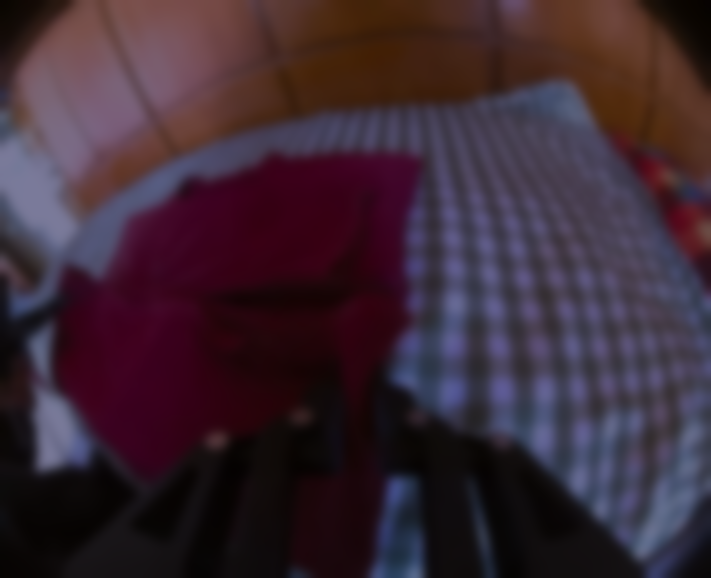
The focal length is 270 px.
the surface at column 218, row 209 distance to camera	25.9 centimeters.
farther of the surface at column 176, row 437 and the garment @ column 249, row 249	The garment @ column 249, row 249.
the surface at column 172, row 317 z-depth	17.4 centimeters.
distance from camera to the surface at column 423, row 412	7.7 centimeters.
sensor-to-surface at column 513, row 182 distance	22.5 centimeters.
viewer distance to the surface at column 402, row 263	18.8 centimeters.
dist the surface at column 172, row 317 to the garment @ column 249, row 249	8.5 centimeters.
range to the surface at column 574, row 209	19.1 centimeters.
